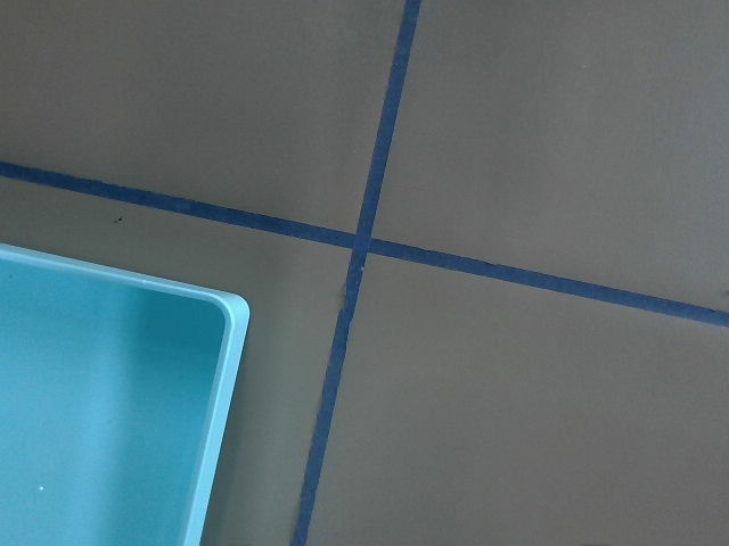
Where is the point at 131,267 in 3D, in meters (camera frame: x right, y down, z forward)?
(-0.156, -0.002, 0.351)

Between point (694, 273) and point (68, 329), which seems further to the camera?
point (694, 273)

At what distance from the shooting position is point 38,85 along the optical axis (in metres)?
0.35

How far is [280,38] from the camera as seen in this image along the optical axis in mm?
352

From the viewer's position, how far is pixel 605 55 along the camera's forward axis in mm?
362

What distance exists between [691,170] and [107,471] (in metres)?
0.45

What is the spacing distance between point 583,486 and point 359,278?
0.703 feet

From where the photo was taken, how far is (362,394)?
36.0 centimetres

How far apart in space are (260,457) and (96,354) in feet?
0.42

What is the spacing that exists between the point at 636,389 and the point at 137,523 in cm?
35.3

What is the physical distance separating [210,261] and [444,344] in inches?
6.64

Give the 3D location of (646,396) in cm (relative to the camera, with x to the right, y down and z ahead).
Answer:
(19.7, 8.8, 36.9)

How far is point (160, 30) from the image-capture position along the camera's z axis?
349 millimetres

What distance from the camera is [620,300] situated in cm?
36.7

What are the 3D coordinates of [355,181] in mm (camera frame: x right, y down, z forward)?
(-7, -61, 357)

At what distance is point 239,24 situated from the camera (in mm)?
351

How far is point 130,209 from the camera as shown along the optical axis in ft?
1.15

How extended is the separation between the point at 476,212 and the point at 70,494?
1.088 ft

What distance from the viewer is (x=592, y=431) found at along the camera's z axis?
0.37 metres
